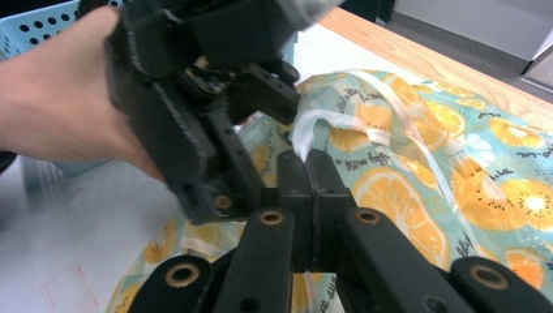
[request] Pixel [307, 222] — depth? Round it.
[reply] 8 cm
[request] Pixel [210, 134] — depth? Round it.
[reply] 11 cm
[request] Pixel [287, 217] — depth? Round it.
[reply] 7 cm
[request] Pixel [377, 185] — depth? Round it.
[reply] 14 cm
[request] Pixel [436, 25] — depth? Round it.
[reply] 148 cm
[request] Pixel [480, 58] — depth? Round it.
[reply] 137 cm
